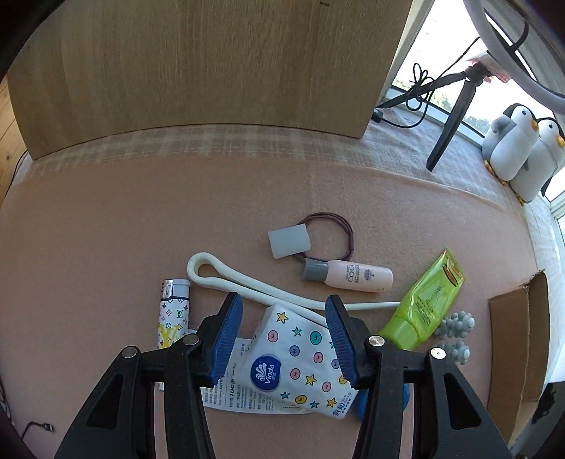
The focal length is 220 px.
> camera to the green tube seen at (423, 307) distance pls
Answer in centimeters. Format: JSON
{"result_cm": 13.9}
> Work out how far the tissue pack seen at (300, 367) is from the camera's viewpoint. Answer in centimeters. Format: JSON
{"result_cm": 10.6}
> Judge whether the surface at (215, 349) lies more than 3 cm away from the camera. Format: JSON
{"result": true}
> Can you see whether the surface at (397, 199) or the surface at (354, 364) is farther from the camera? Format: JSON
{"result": "surface at (397, 199)"}
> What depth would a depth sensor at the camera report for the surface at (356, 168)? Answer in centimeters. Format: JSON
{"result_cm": 21.2}
